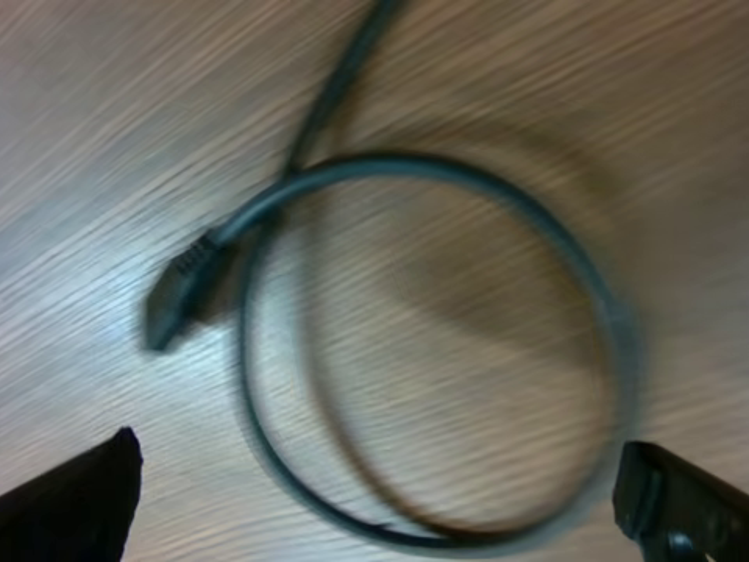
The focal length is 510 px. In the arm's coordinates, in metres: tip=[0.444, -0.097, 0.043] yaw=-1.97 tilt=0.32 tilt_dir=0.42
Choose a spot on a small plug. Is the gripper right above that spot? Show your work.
Small plug: at (180, 294)
Where the gripper would land: (428, 365)
Offset right in the image ≈ -0.076 m
Offset up in the image ≈ 0.017 m
Image right, in the arm's axes = (cos(yaw), sin(yaw)) = (cos(-1.97), sin(-1.97)) = (-0.389, -0.921)
Image up, in the arm's axes = (-sin(yaw), cos(yaw)) = (0.921, -0.389)
Move = offset right × image right + offset up × image up = -0.076 × (-0.389, -0.921) + 0.017 × (0.921, -0.389) = (0.045, 0.063) m
Goal = tip + move = (0.444, -0.097) + (0.045, 0.063) = (0.489, -0.034) m
Length of the move = √(0.045² + 0.063²) = 0.077 m
Lined up (within 0.02 m)? 0.077 ≥ 0.02, so no
